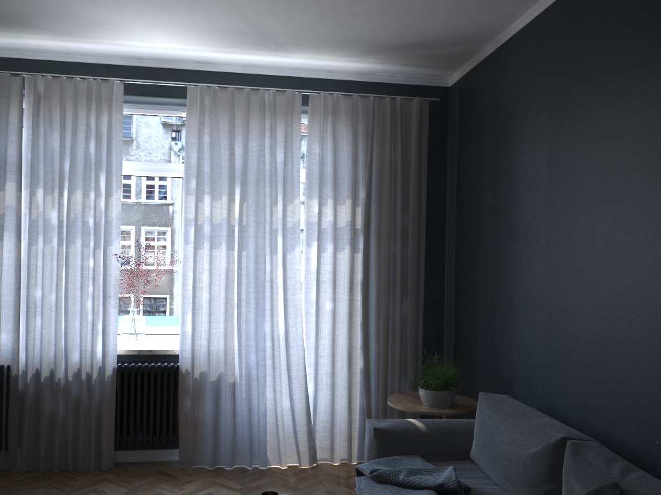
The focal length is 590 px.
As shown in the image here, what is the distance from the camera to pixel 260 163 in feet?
14.3

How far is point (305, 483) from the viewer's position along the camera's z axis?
158 inches

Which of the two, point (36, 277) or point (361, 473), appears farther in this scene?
point (36, 277)

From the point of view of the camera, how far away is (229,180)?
4325 millimetres

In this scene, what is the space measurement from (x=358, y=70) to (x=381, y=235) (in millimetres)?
1293

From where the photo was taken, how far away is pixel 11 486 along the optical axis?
12.6 ft

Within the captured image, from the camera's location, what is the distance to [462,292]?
443 cm

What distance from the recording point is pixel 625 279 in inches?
102

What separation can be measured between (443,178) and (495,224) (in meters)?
1.00

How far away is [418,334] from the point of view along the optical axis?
15.0 ft

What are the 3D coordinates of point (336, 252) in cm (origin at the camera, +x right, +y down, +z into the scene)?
(4, 4, 444)

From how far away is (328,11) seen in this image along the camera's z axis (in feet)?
11.6

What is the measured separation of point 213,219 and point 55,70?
1.60 m

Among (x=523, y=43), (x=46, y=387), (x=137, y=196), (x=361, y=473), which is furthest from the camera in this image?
(x=137, y=196)

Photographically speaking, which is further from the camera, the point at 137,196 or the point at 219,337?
the point at 137,196

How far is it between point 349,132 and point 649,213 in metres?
2.48

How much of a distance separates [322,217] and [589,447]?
8.26 feet

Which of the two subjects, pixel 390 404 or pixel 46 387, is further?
pixel 46 387

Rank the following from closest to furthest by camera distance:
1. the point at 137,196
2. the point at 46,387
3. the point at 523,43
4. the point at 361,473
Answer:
the point at 361,473 → the point at 523,43 → the point at 46,387 → the point at 137,196

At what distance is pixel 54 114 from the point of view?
4188 millimetres

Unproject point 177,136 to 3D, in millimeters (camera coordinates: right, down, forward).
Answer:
(-1210, -874, 4690)

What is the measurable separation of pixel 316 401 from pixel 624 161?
2716 mm

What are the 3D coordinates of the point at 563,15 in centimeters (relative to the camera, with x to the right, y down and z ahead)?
(122, -122, 315)
